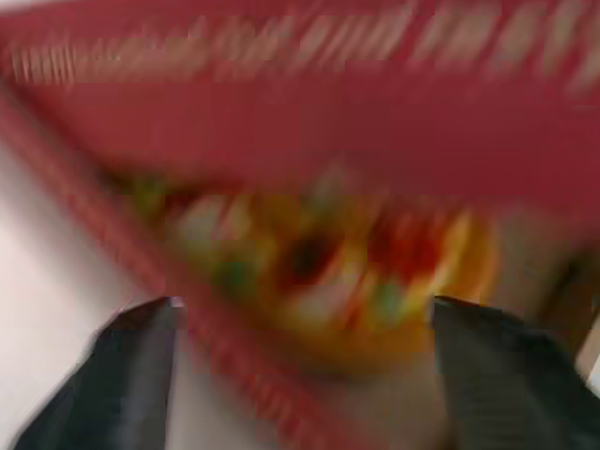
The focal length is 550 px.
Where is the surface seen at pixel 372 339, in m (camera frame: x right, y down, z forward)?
(0.026, 0.041, 0.197)

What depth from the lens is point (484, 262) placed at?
0.756ft

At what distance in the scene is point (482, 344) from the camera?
82 mm

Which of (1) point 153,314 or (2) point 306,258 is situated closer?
(1) point 153,314

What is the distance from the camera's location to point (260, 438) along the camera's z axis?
162 millimetres

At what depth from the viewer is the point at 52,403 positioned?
67mm

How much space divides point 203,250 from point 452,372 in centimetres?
10.8

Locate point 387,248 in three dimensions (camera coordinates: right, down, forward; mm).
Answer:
(33, 9, 213)

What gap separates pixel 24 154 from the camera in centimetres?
18.0

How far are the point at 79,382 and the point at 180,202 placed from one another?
0.125 meters

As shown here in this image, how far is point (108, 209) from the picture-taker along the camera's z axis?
0.159 metres

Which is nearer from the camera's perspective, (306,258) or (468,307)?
(468,307)

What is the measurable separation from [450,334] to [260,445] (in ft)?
0.288

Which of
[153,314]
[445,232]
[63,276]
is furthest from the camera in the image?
[445,232]

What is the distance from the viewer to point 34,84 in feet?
0.543

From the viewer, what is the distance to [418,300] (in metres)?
0.207

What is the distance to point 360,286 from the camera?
0.663ft

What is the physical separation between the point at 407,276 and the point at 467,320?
4.71 inches

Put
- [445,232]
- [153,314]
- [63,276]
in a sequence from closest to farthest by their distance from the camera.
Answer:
[153,314], [63,276], [445,232]

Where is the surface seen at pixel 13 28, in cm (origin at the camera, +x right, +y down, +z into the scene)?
(-8.4, -5.7, 15.8)

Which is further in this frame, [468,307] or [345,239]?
[345,239]

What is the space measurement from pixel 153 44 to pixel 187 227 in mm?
77

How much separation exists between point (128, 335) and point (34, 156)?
11.8cm
